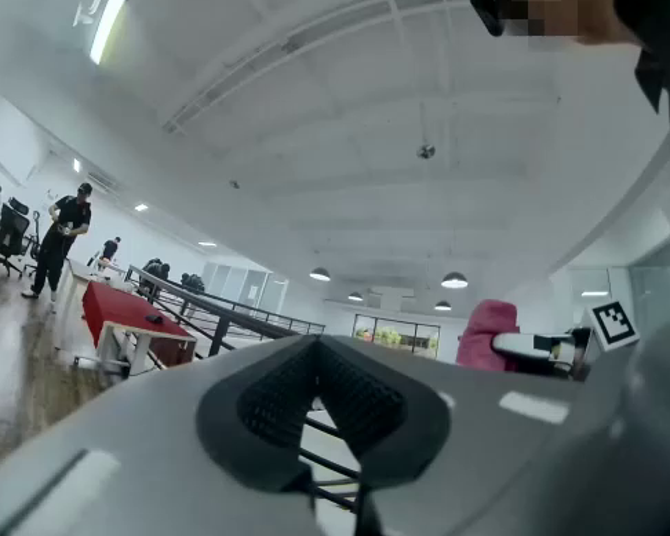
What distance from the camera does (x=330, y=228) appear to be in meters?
4.788

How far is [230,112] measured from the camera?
7.269 feet

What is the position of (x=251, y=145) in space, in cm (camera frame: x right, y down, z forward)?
(-132.5, -195.2, 281.0)

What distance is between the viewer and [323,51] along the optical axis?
143.8 centimetres

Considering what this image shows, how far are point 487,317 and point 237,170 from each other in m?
4.237

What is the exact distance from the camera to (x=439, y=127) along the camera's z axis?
209.4 centimetres

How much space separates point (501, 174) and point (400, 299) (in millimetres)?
4341

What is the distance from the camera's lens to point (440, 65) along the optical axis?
1.378 metres

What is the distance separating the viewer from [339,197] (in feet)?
12.381

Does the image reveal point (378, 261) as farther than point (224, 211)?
Yes

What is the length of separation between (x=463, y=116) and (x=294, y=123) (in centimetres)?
217.0

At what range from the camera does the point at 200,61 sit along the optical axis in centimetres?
136.9

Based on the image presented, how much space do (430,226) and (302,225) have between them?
2.910 metres

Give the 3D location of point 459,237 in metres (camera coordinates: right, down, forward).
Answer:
(2.634, -0.576, 4.059)

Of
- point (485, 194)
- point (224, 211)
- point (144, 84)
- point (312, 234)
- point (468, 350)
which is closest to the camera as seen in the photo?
point (468, 350)

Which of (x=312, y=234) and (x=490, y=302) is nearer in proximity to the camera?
(x=490, y=302)

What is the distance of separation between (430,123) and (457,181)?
3.710 feet

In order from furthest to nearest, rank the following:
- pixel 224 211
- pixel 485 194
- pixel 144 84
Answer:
pixel 224 211
pixel 485 194
pixel 144 84

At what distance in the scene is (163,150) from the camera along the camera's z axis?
7.893 ft

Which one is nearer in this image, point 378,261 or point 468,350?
point 468,350

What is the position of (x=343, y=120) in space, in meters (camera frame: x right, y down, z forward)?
(0.146, -1.858, 2.246)

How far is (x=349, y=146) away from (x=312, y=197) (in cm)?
143.3

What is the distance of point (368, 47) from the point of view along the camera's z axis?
135.4 cm
